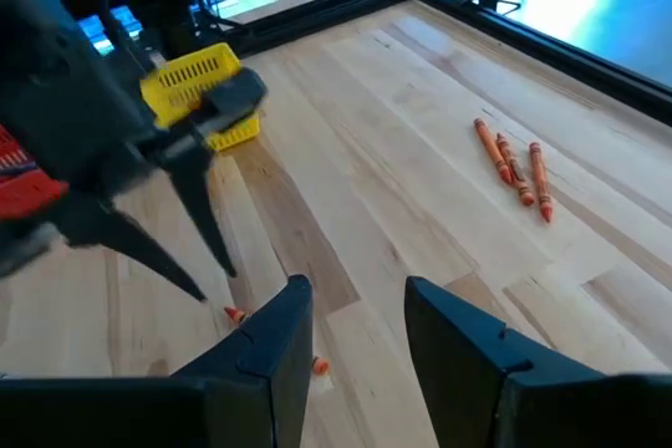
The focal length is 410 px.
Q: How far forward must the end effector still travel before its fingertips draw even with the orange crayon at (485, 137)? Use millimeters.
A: 290 millimeters
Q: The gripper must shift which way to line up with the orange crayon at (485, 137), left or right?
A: right
